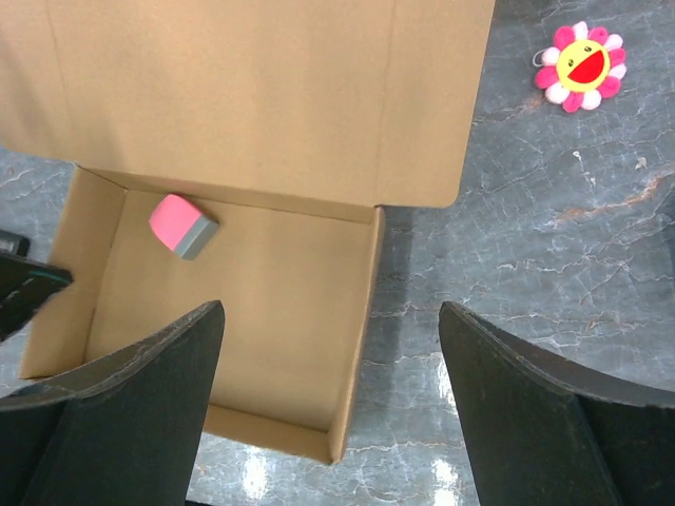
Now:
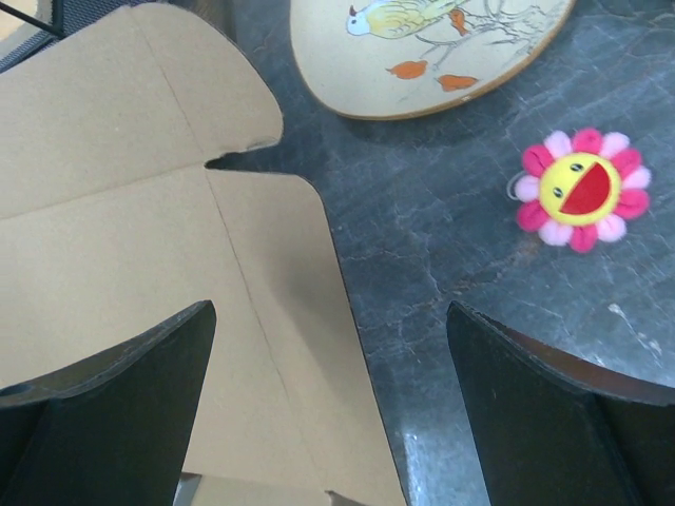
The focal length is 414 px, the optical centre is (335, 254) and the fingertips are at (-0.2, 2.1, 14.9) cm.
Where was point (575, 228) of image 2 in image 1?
[571, 92]
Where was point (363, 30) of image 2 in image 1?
out of view
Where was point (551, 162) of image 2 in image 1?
[572, 41]
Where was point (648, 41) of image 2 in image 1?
out of view
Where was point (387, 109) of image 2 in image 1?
out of view
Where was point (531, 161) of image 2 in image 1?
[560, 37]
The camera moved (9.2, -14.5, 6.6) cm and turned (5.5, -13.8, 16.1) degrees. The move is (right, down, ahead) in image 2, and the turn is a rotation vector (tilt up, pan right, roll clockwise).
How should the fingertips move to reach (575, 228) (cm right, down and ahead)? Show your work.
Match in image 1: (571, 92)
Lens distortion: small
Corrected for the turn = (571, 92) rotated by (-5.5, 13.8, -16.1) degrees = (650, 32)
Parallax in y = 32 − 228 = -196 px
Pixels from centre = 32 − 254 = -222 px
Depth = (focal length × move down − pixels from centre × move ahead) ÷ parallax = (414 × (-14.5) − (-222) × 6.6) ÷ (-196) = (-6003 − (-1465.2)) ÷ (-196) = -4537.8 ÷ (-196) = 23.2 cm
Right of the camera = (x − centre x) × depth ÷ focal length = (575 − 335) × 23.2 ÷ 414 = 13.4 cm
Down from the camera = (y − centre y) × depth ÷ focal length = (228 − 254) × 23.2 ÷ 414 = -1.5 cm
From the fingertips = (right, down, depth) − fingertips = (13.4, -1.5, 23.2) − (-0.2, 2.1, 14.9) = (13.6, -3.6, 8.3) cm
Between the fingers? no
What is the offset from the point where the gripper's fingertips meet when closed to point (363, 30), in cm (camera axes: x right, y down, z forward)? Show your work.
Match in image 1: out of view, so can't triangulate
Depth by eye ≈ 30.7 cm
Right of the camera ≈ 2.1 cm
Down from the camera ≈ -16.8 cm
From the fingertips = (right, down, depth) − fingertips = (2.1, -16.8, 30.7) − (-0.2, 2.1, 14.9) = (2.3, -18.9, 15.8) cm
Between the fingers? no
